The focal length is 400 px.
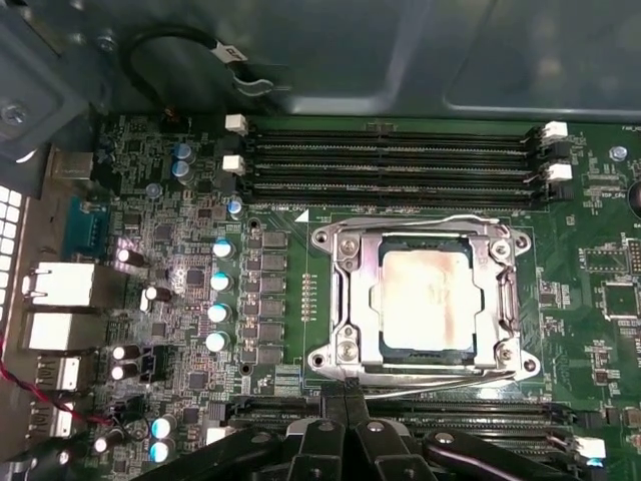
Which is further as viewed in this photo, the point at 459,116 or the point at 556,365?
the point at 459,116

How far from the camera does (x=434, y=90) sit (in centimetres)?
18.0

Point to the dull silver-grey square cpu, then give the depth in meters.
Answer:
(426, 298), 0.174 meters

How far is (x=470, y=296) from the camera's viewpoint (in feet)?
0.57

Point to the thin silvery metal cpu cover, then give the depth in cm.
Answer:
(363, 300), 17.6 cm

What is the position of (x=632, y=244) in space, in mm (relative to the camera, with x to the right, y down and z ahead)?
(149, 0, 187)

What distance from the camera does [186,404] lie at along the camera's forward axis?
0.17 metres

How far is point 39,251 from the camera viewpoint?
160 mm

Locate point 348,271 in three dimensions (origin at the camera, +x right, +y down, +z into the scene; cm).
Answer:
(1.3, 1.2, 18.0)

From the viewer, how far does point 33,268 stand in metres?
0.15

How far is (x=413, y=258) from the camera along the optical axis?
178 mm

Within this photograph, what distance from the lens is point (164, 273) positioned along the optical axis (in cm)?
18.3

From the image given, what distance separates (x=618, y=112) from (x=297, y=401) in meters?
0.20

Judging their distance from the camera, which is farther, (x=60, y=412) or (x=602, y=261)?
(x=602, y=261)

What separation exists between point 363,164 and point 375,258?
0.153 feet

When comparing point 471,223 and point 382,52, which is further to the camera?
point 471,223

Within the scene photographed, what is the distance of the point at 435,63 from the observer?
0.530 feet

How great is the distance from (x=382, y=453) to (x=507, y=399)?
10.3cm

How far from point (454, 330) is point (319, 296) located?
60 millimetres
